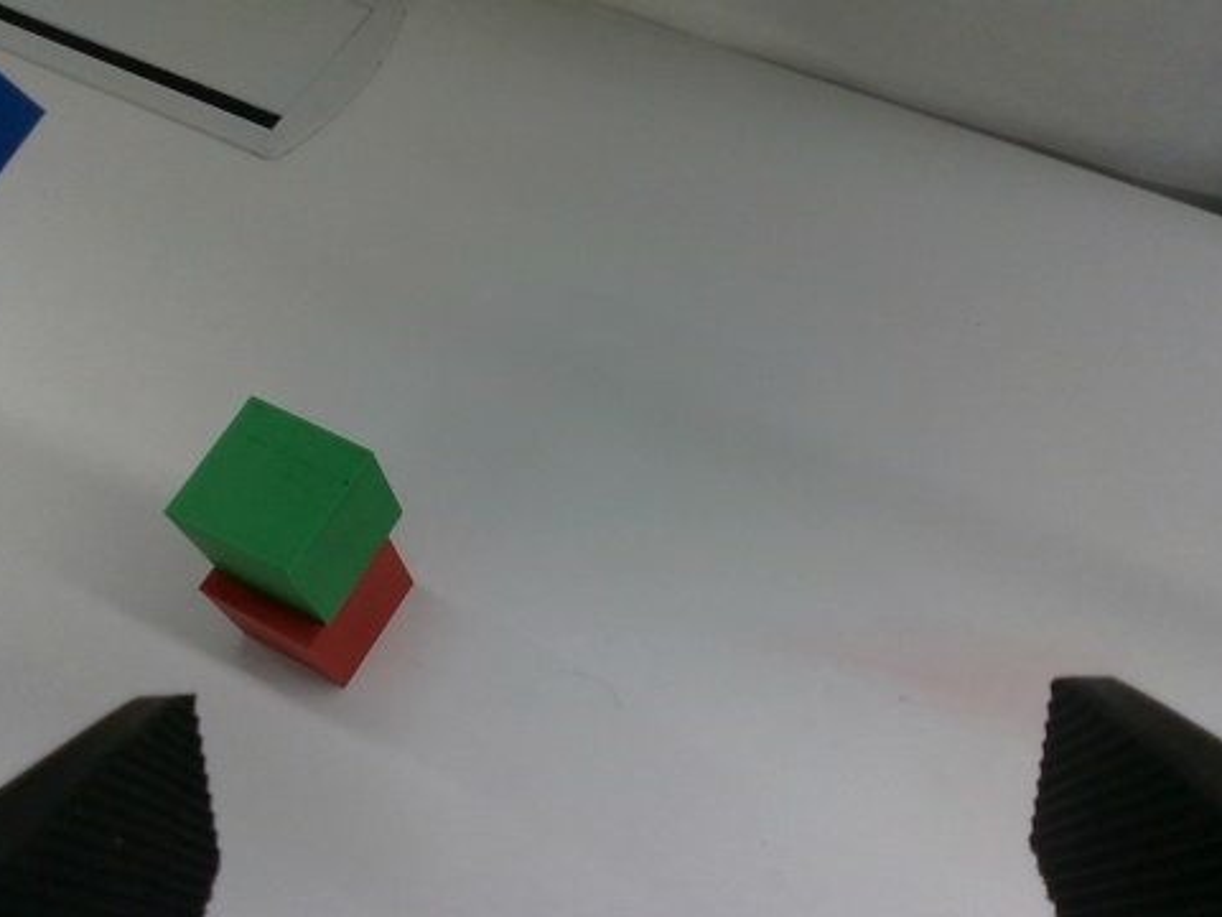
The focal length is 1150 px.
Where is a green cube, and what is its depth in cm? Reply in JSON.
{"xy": [283, 508], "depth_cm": 38.2}
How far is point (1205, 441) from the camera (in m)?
0.486
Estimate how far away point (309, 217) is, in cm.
56.4
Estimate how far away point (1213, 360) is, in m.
0.504
